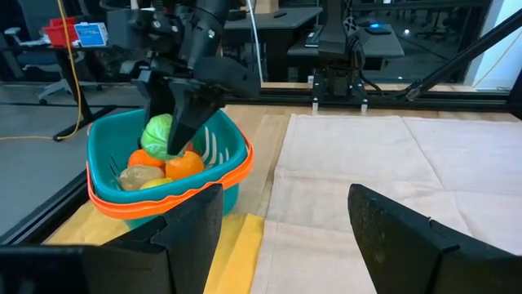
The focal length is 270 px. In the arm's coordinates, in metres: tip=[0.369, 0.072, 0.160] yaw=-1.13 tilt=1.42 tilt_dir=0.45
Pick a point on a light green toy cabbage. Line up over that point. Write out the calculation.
Light green toy cabbage: pixel (155, 137)
Going straight down, the gripper lands: below the image
Offset right in the image ~ -0.132 m
Offset up in the image ~ 0.172 m
Image right, in the arm's axes = (cos(yaw), sin(yaw)) = (cos(-1.13), sin(-1.13)) = (0.427, -0.904)
Image up, in the arm's axes = (-sin(yaw), cos(yaw)) = (0.904, 0.427)
Move = offset right * image right + offset up * image up = -0.132 * (0.427, -0.904) + 0.172 * (0.904, 0.427) = (0.099, 0.193) m
New position = tip + move = (0.369, 0.072) + (0.099, 0.193) = (0.468, 0.265) m
Distance to move = sqrt(0.099**2 + 0.193**2) = 0.217 m
Lined up to begin with (within 0.02 m)? 0.217 >= 0.02, so no
